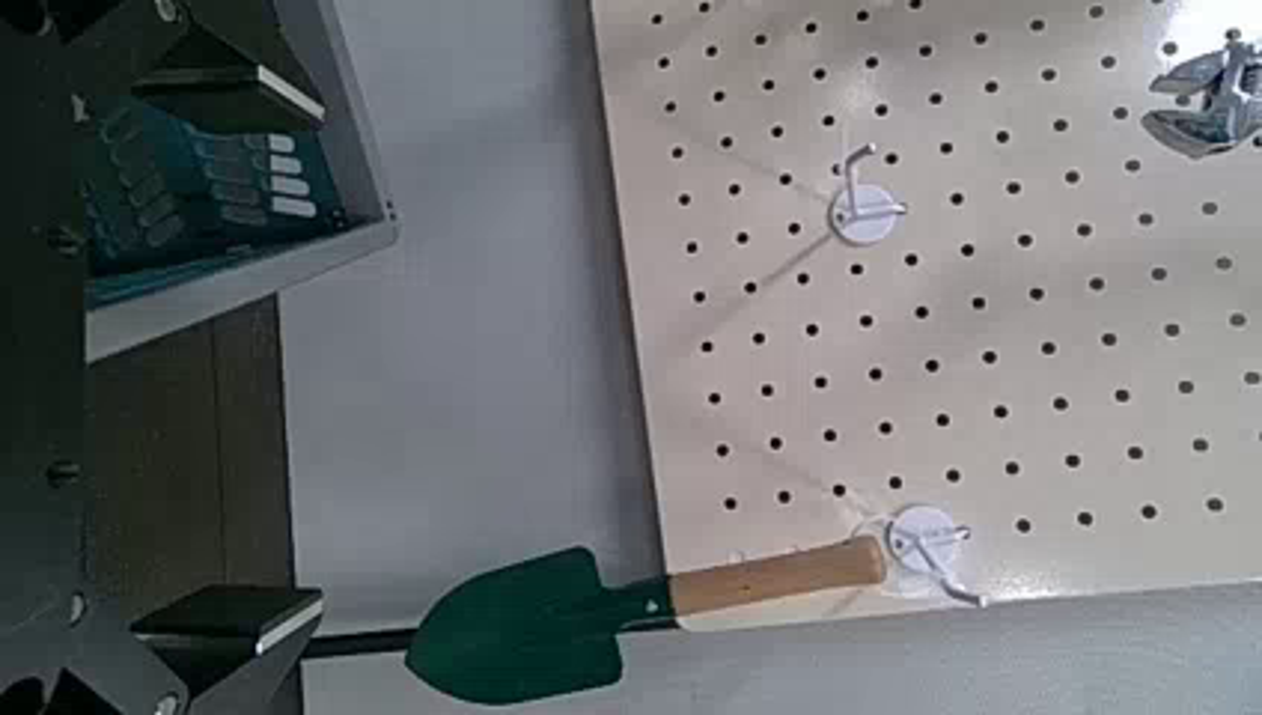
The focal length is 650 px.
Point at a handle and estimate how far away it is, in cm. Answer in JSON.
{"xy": [843, 564], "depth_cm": 26.1}
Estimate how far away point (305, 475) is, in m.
0.43
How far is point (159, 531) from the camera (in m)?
0.38
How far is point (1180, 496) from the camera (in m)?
0.31
